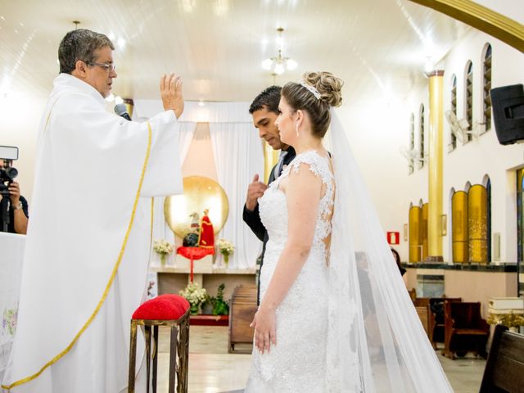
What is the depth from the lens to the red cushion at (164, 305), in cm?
322.9
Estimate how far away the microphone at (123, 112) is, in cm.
361.3
